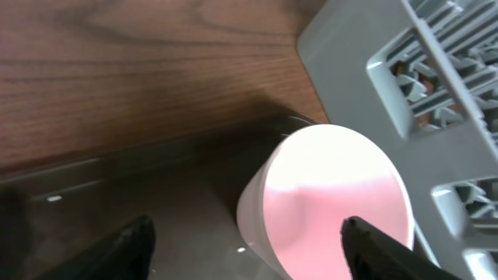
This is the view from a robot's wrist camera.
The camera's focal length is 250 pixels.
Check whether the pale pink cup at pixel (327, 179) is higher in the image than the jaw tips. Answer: yes
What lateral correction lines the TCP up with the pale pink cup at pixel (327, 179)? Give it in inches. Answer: 1.8 inches right
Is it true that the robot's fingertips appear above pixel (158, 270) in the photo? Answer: yes
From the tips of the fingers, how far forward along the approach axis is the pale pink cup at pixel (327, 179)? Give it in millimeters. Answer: 52 millimeters
